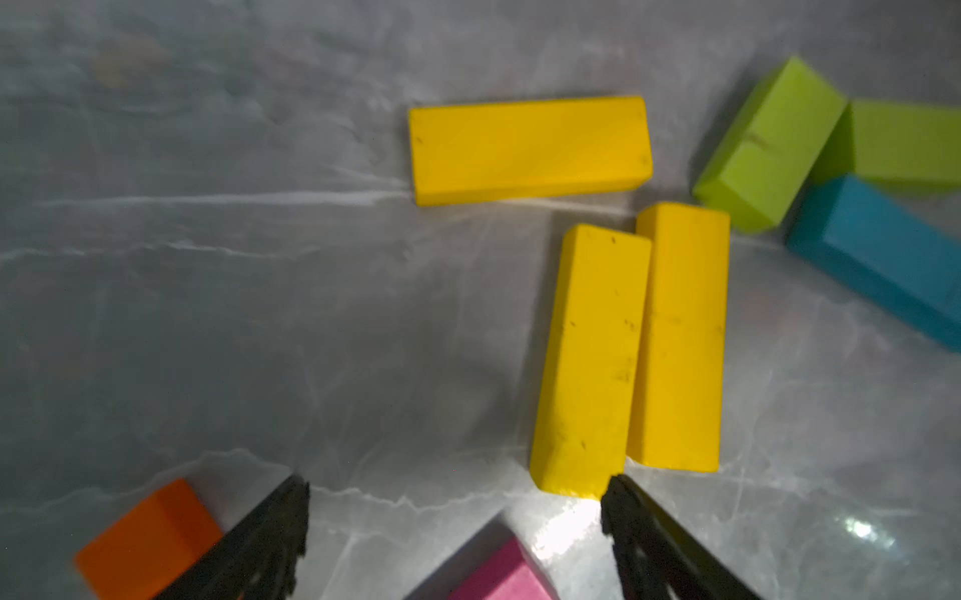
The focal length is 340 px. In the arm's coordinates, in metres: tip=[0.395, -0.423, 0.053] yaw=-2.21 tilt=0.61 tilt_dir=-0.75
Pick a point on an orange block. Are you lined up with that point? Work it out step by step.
Orange block: pixel (145, 540)
Where the gripper would land, going straight down: (458, 455)
Error right in the picture ~ -0.100 m
Error up in the picture ~ -0.018 m
Picture right, in the arm's axes = (cos(yaw), sin(yaw)) = (cos(-2.21), sin(-2.21)) = (-0.597, -0.803)
Picture up, in the arm's axes = (-sin(yaw), cos(yaw)) = (0.803, -0.597)
Move = error right * picture right + error up * picture up = -0.100 * (-0.597, -0.803) + (-0.018) * (0.803, -0.597) = (0.045, 0.091) m
Goal = tip + move = (0.395, -0.423) + (0.045, 0.091) = (0.440, -0.332) m
Length of the move = sqrt(0.045**2 + 0.091**2) = 0.102 m
Lined up (within 0.02 m)? 0.102 >= 0.02, so no
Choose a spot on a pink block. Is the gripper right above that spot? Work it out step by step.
Pink block: pixel (500, 576)
Where the gripper would land, going straight down: (458, 455)
Error right in the picture ~ 0.013 m
Error up in the picture ~ -0.035 m
Picture right, in the arm's axes = (cos(yaw), sin(yaw)) = (cos(-2.21), sin(-2.21)) = (-0.597, -0.803)
Picture up, in the arm's axes = (-sin(yaw), cos(yaw)) = (0.803, -0.597)
Move = error right * picture right + error up * picture up = 0.013 * (-0.597, -0.803) + (-0.035) * (0.803, -0.597) = (-0.036, 0.010) m
Goal = tip + move = (0.395, -0.423) + (-0.036, 0.010) = (0.359, -0.413) m
Length of the move = sqrt((-0.036)**2 + 0.010**2) = 0.037 m
Lined up (within 0.02 m)? 0.037 >= 0.02, so no
